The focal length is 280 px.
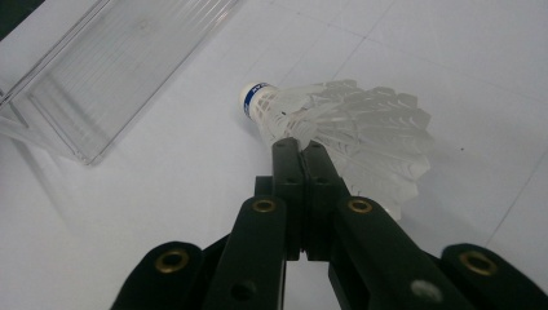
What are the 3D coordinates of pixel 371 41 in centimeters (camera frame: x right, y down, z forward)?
(6.8, -7.8, 19.3)

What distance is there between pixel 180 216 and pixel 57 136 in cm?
15.8

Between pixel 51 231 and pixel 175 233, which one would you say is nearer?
pixel 175 233

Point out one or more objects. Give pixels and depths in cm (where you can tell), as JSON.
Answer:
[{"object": "clear plastic bin", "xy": [97, 84]}, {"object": "white shuttlecock", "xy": [349, 125], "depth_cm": 12.6}]

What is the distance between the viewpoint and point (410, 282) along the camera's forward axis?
48mm

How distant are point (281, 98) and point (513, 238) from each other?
0.13 metres

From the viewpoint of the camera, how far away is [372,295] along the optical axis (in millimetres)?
52

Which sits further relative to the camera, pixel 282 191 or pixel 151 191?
pixel 151 191

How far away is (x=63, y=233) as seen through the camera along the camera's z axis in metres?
0.21

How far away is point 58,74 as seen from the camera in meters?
0.28

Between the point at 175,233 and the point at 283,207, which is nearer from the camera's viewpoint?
the point at 283,207

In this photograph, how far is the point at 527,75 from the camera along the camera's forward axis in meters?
0.16

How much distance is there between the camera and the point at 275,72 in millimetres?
208

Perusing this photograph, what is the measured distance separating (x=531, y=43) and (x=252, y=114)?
0.552 ft

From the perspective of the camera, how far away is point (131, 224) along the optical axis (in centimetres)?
19.4

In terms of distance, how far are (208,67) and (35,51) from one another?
0.24m

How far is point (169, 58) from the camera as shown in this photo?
0.802 ft

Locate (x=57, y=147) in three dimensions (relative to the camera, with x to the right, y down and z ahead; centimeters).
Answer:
(-19.0, -0.6, 24.5)
